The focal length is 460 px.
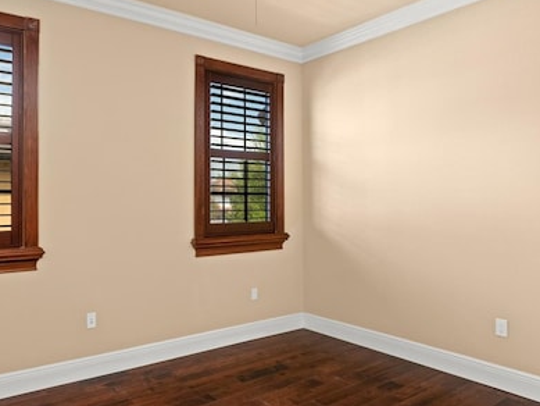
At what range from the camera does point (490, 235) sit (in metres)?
3.38

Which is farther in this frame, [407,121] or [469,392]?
[407,121]

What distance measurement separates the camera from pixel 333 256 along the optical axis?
4.49m

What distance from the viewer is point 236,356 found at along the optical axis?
381 cm

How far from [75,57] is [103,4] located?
47cm

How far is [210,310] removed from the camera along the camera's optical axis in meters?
4.01

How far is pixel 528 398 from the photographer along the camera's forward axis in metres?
3.14

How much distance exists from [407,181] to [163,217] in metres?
2.04

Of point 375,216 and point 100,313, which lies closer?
point 100,313

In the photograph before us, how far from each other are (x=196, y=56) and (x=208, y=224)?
4.80ft

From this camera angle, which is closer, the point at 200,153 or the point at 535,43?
the point at 535,43

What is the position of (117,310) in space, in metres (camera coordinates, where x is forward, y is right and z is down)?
(3.43, -1.18, 0.83)

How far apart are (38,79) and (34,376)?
205 centimetres

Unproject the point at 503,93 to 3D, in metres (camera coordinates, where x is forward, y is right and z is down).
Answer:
(3.31, 1.59, -0.74)

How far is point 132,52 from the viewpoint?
355cm

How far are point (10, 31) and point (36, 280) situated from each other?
1.70 m

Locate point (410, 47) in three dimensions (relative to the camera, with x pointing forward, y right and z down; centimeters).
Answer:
(388, 113, -126)

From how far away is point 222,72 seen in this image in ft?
13.7

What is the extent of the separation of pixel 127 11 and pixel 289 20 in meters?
1.36

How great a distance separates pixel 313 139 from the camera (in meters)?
4.70

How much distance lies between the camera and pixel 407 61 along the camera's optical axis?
154 inches
